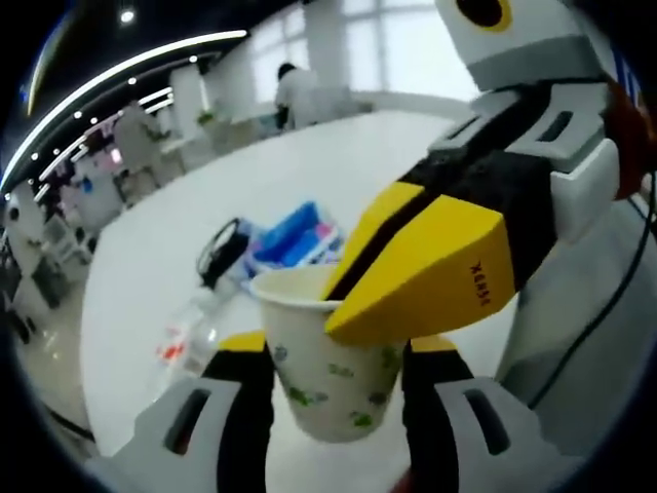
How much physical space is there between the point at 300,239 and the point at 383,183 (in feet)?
0.946

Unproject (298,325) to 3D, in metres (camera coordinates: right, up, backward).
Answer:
(-0.013, -0.029, -0.072)

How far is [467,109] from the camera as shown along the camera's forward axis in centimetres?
157.2

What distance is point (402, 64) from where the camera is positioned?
1.728m

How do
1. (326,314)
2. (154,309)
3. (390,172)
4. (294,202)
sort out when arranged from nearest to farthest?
(326,314) → (154,309) → (294,202) → (390,172)

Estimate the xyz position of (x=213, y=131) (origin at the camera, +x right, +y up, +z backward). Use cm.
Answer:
(-142.9, 128.3, -200.0)

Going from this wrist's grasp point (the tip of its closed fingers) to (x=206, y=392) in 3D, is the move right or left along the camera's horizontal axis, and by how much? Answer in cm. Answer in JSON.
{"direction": "left", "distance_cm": 4.1}

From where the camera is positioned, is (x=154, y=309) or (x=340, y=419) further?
(x=154, y=309)

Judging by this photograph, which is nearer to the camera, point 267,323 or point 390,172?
point 267,323

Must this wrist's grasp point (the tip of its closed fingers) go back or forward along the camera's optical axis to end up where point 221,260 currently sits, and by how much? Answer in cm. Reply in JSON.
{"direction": "forward", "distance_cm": 14.6}

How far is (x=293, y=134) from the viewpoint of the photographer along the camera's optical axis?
3.656ft

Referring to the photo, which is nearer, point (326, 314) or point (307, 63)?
point (326, 314)

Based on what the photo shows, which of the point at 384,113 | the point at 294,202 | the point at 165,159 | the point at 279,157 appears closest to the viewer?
the point at 294,202

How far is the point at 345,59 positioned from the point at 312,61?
2.089 ft

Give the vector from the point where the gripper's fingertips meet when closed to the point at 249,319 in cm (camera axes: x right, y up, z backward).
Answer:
(-10.7, -4.7, -12.5)

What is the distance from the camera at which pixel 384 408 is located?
0.085 meters

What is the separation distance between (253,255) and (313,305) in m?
0.228

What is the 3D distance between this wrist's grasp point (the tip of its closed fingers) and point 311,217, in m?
0.231

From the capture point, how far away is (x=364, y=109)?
93.55 inches

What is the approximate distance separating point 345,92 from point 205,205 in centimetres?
150.9

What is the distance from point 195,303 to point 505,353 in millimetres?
402

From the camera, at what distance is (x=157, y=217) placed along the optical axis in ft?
1.686

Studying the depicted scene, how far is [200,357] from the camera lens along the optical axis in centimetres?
17.6

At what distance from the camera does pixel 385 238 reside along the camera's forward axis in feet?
0.251

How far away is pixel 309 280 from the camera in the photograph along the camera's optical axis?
0.387 feet

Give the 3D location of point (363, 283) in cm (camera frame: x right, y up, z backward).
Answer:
(0.8, -1.2, -6.2)

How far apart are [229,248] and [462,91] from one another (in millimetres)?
2377
